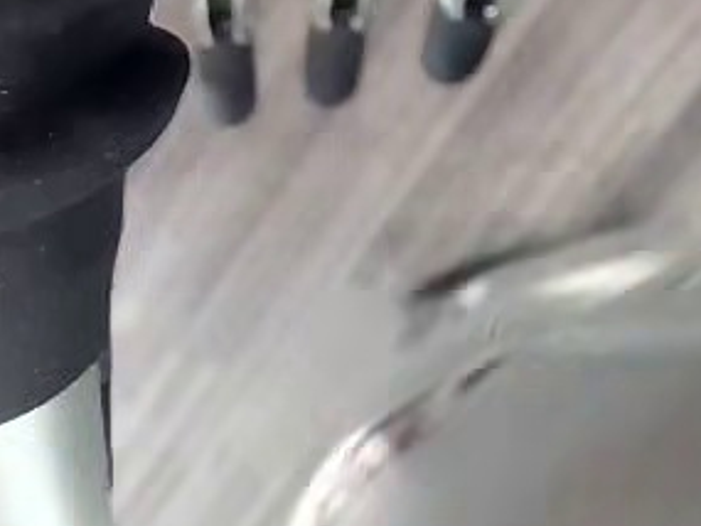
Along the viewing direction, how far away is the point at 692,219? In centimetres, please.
Close to 54.8 centimetres.
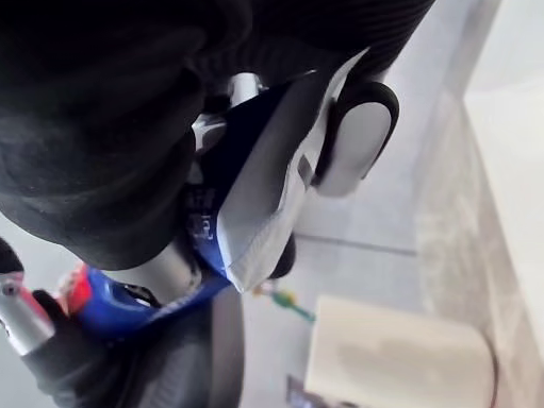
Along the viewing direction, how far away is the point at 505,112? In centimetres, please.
Close to 34.9 centimetres.
